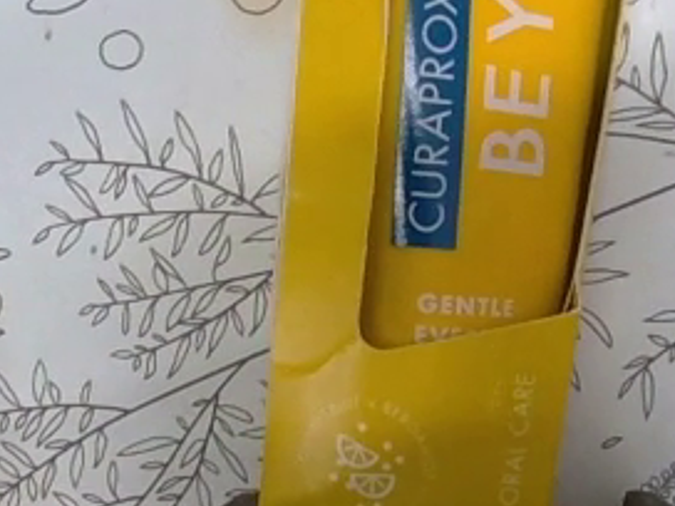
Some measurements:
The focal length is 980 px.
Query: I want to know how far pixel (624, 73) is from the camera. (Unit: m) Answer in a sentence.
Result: The z-distance from the camera to pixel (624, 73) is 0.141 metres.
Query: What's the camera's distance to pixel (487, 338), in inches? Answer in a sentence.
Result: Pixel (487, 338) has a depth from the camera of 4.4 inches.
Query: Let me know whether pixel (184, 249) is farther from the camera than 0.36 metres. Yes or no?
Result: No
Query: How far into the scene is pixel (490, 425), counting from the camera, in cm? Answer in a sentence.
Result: The camera is separated from pixel (490, 425) by 11.2 centimetres.
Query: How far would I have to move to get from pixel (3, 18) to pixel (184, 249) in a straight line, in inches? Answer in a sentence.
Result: Going straight from pixel (3, 18) to pixel (184, 249) covers 1.7 inches.
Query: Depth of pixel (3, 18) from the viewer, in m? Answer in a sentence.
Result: The distance between the lens and pixel (3, 18) is 0.155 metres.
